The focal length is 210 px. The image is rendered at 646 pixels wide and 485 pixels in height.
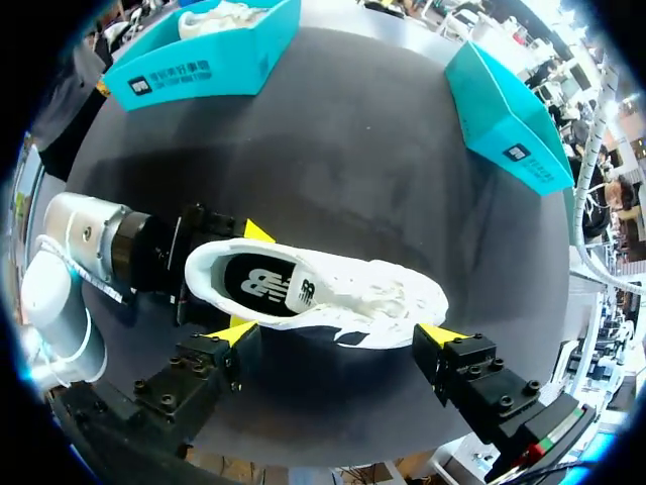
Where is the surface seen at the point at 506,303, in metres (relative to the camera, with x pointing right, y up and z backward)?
(0.351, -0.114, -0.328)

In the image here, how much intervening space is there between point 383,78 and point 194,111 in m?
0.374

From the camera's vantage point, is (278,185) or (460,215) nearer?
(278,185)

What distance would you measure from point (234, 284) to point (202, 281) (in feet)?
0.205

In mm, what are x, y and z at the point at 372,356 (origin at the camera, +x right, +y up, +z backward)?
(50, -151, -269)

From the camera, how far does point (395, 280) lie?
19.5cm

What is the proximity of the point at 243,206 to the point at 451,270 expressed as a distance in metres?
0.324

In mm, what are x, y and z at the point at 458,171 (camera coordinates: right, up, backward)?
(226, 144, -331)

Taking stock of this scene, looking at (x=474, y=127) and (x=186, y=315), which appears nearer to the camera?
(x=186, y=315)

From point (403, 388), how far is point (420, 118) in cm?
47.7

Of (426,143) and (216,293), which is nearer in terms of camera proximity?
(216,293)

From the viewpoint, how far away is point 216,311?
0.773ft

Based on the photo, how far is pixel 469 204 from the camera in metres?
0.328

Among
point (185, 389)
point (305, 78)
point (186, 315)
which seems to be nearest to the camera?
point (185, 389)

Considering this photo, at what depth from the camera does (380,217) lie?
29.1 cm

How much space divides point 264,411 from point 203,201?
31.6cm

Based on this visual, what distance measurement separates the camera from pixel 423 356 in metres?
0.095

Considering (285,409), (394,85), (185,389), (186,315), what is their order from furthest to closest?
(394,85)
(285,409)
(186,315)
(185,389)

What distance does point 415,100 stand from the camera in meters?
0.335

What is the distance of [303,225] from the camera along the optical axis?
27.1 cm

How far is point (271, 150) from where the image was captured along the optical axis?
27.3cm

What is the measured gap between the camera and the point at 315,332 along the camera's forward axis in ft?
0.619

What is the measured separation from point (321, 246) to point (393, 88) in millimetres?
352
